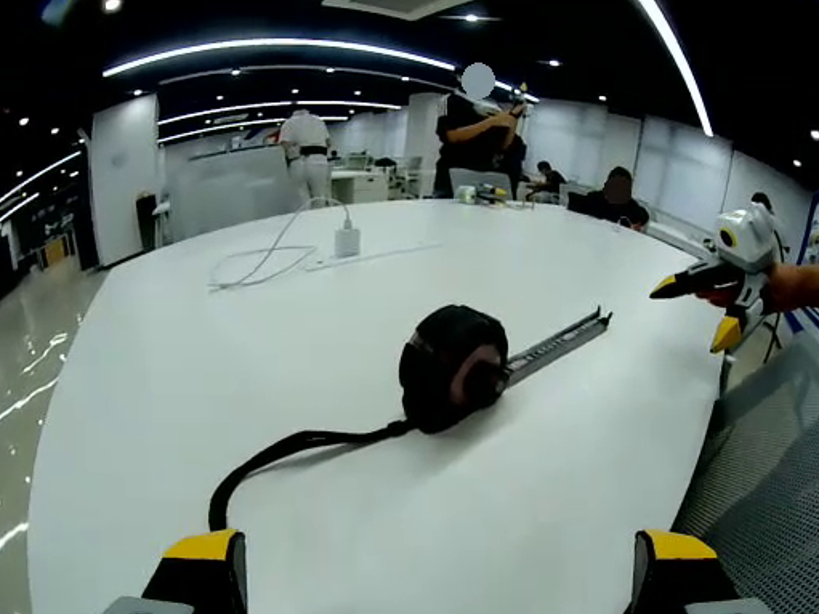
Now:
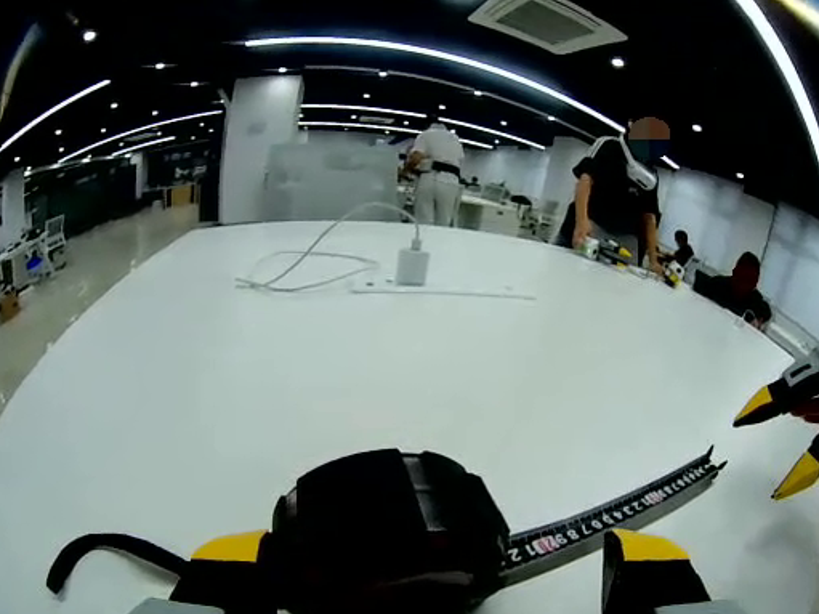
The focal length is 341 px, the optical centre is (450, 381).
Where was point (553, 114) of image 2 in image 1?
[408, 75]
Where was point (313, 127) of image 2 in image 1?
[170, 142]
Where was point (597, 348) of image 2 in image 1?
[500, 269]
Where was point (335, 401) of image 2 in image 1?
[355, 333]
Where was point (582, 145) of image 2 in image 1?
[438, 97]
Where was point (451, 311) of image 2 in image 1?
[389, 267]
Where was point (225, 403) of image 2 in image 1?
[277, 357]
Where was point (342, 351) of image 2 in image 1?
[335, 307]
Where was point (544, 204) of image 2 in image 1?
[408, 161]
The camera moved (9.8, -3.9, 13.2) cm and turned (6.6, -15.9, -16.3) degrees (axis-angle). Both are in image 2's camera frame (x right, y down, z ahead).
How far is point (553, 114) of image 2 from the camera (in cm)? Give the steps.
Same point in image 1: (408, 75)
Lens distortion: too large to triangulate
Estimated depth: about 388.4 cm
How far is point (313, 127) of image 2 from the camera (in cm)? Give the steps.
Same point in image 1: (170, 142)
Lens distortion: too large to triangulate
Estimated depth: about 463.8 cm
